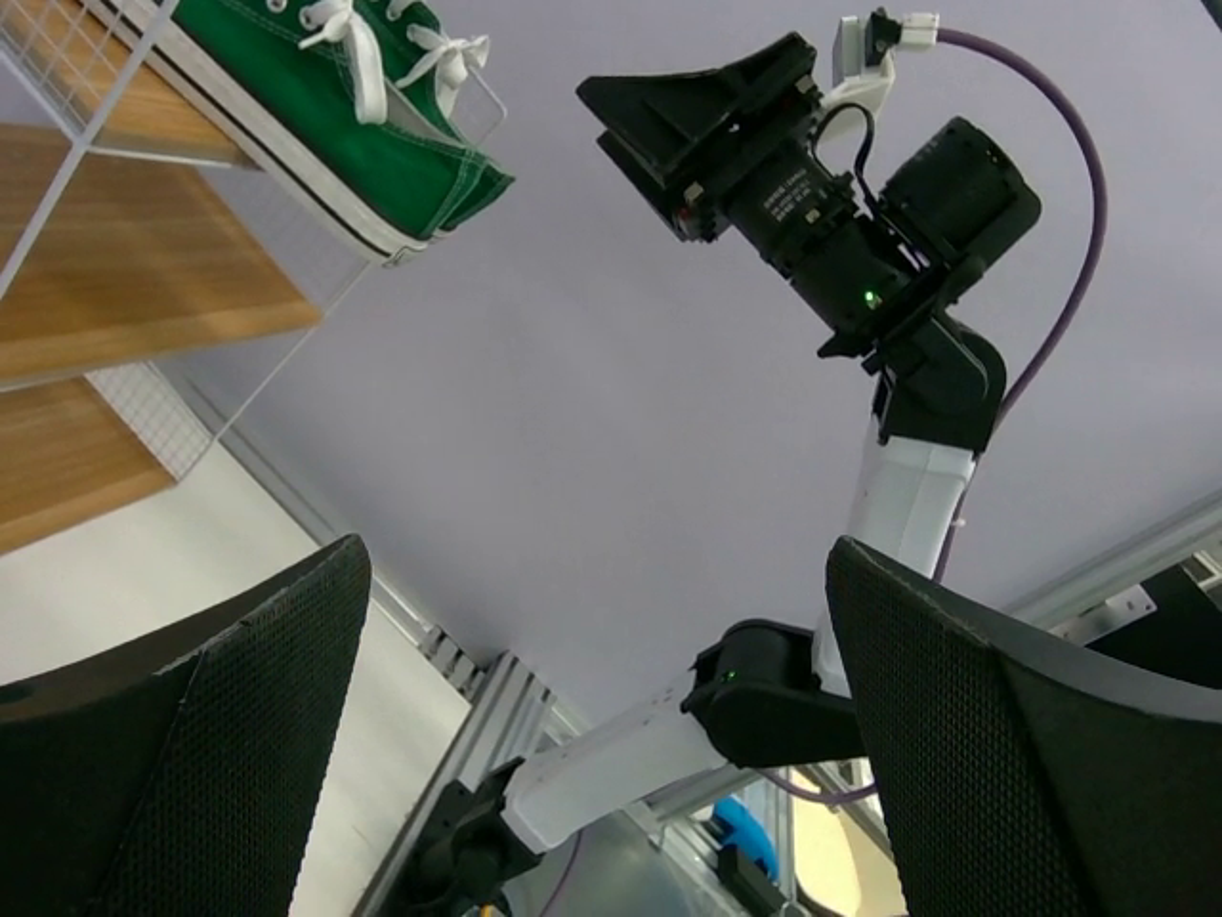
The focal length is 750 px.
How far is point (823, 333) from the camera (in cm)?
74.5
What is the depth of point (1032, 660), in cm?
8.4
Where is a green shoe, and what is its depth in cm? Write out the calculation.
Position in the image: (287, 71)
Edges: (268, 170), (379, 49)
Apparent size = sqrt((379 - 268)**2 + (170 - 49)**2) = 164 px
Real size ~ 7.9 cm
Distance = focal length * real size / apparent size = 750 * 7.9 / 164 = 36.1 cm
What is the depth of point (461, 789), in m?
0.754
